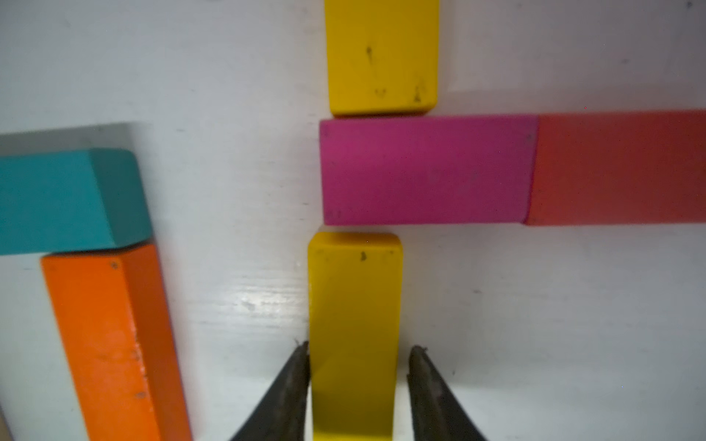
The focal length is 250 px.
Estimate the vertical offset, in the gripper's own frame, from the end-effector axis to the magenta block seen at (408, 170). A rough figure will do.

7 centimetres up

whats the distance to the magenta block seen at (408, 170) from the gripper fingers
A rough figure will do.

Approx. 7 centimetres

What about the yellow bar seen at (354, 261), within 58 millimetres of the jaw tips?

Yes

